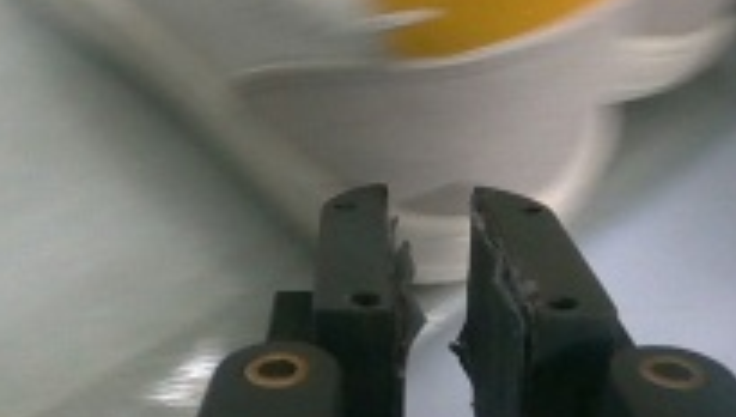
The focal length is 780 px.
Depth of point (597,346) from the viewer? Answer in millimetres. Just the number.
74

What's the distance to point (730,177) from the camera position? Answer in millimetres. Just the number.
170

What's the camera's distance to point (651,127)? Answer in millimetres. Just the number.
171

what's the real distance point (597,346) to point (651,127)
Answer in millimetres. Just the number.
110

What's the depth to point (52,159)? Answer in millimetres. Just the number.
146

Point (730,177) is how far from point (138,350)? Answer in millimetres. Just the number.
129

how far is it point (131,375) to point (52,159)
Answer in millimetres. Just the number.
45

